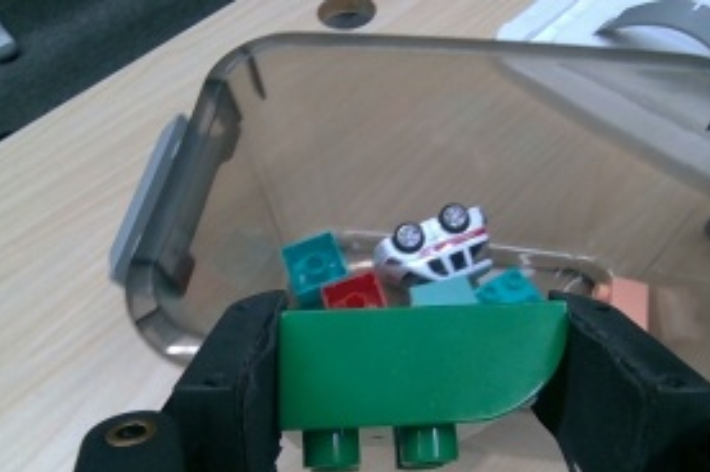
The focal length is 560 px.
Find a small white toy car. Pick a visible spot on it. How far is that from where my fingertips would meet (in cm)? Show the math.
Where the fingertips would meet: at (415, 345), depth ≈ 11.4 cm
Small white toy car: at (426, 252), depth ≈ 29.6 cm
Forward = object depth − fingertip depth = 29.6 − 11.4 = 18.2 cm
Right of the fingertips ≈ 2.1 cm
Down from the fingertips ≈ -3.7 cm
Distance = √(forward² + right² + down²) = √(18.2² + 2.1² + (-3.7)²) = 18.7 cm
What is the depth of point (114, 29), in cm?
146.6
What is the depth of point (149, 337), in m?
0.184
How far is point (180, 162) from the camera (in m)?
0.228
